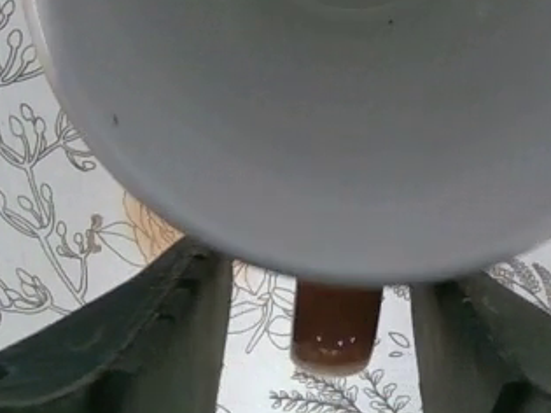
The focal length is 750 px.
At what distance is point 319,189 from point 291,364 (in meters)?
0.130

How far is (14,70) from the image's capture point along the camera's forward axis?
19.8cm

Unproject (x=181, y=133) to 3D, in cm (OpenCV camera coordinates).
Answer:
(-1.1, -0.9, 9.3)

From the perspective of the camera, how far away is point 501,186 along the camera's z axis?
0.296 feet

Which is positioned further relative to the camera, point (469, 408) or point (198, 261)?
point (198, 261)

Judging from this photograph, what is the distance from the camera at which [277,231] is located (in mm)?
91

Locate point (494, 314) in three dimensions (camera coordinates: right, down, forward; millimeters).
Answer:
(27, 13, 92)

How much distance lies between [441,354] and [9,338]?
151 mm

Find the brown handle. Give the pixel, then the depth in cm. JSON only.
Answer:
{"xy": [336, 335], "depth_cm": 13.1}

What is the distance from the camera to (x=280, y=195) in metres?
0.093

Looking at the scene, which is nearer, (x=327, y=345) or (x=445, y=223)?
(x=445, y=223)

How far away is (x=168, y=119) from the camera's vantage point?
93mm

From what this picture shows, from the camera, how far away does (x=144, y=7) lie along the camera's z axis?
0.097m

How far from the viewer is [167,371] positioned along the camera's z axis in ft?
0.296

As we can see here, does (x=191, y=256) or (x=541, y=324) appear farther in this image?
(x=191, y=256)

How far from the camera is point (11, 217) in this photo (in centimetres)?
21.0

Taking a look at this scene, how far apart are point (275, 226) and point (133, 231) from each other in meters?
0.123

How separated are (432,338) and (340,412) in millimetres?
111
